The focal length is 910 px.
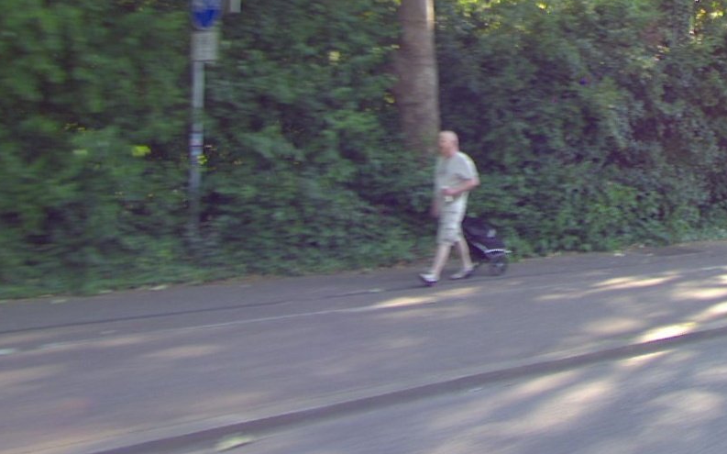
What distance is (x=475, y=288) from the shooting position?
9448mm

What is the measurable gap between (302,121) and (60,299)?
3833 millimetres

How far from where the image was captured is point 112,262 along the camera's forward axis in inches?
366

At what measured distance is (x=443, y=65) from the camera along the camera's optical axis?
12.6 m

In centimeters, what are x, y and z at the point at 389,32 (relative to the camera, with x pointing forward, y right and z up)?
(1196, 35, 248)

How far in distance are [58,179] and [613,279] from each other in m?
6.07

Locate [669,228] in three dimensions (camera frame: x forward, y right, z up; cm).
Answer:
(1421, 490, -3)

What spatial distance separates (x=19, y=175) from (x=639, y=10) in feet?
32.4

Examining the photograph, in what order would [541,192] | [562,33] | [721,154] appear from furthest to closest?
[721,154], [562,33], [541,192]

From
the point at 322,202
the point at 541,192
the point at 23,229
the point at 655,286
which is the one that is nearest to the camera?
the point at 23,229

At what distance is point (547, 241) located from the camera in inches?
498

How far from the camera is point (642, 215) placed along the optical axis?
568 inches

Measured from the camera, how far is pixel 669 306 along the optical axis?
8637 millimetres

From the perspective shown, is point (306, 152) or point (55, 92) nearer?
point (55, 92)

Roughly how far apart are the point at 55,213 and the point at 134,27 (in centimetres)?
199

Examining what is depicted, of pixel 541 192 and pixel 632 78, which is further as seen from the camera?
pixel 632 78

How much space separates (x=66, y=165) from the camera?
886 cm

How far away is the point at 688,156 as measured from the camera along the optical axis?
15474 mm

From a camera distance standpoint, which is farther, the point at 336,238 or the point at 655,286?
the point at 336,238

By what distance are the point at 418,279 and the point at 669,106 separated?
22.2 ft

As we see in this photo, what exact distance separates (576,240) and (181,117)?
20.8ft

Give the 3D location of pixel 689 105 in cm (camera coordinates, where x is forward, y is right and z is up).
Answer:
(1540, 571, 204)

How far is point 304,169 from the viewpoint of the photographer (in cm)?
1097
